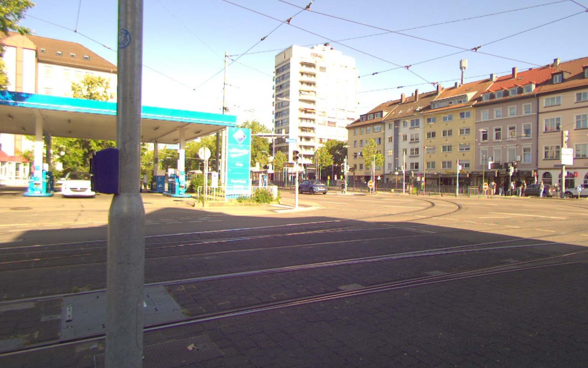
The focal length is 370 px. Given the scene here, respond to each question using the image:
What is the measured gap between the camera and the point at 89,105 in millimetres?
19807

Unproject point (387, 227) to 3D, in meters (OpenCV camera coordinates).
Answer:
(2.54, 1.13, 10.19)

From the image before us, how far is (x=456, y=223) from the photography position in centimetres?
1141

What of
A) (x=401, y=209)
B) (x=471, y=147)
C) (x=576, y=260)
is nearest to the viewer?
(x=576, y=260)

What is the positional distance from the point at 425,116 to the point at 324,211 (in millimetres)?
64139

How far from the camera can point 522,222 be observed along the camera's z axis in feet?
40.1

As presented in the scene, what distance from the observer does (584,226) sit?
11480 mm

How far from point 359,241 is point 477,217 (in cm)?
781

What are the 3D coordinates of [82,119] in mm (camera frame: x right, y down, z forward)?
(-13657, -4019, 23786)

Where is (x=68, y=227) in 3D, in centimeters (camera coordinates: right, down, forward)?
(-618, 115, 1015)

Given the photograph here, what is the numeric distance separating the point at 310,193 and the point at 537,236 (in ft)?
82.9

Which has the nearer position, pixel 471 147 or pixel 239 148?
pixel 239 148

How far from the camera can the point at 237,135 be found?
64.9 ft

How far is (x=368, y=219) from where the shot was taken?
40.4 feet

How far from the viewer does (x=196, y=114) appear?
22.8 meters

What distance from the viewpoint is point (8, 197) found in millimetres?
17560

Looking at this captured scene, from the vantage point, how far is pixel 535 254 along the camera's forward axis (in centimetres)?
706

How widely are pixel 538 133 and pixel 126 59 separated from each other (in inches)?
2557

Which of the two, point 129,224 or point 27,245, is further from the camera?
point 129,224

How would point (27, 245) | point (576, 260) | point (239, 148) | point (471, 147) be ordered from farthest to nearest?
point (471, 147) > point (239, 148) > point (27, 245) > point (576, 260)

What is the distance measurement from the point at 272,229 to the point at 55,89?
58.1 meters

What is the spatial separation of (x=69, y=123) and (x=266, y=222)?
22.0m

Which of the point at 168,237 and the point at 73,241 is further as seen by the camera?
the point at 168,237
